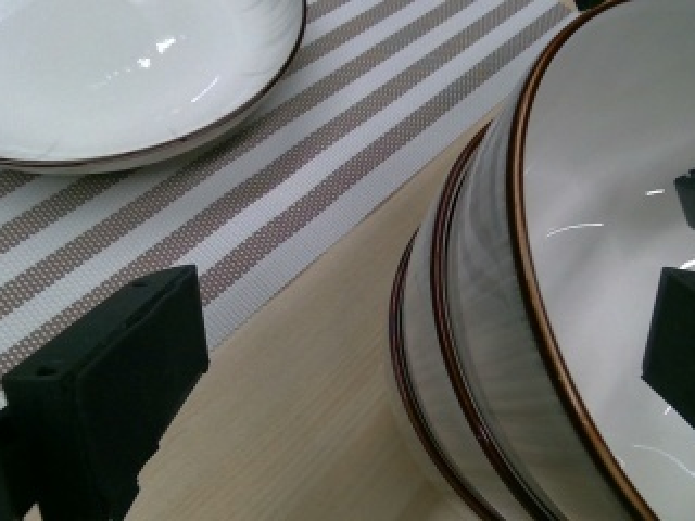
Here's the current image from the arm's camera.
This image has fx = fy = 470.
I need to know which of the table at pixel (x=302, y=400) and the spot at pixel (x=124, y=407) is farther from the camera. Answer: The table at pixel (x=302, y=400).
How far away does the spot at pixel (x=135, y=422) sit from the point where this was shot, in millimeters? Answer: 70 mm.
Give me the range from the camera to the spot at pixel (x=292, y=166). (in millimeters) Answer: 218 mm.
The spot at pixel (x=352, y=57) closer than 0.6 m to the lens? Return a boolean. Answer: True
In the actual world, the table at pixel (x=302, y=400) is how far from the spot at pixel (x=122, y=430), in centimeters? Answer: 11.1 cm.
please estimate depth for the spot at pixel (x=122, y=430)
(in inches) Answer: 2.7 in.
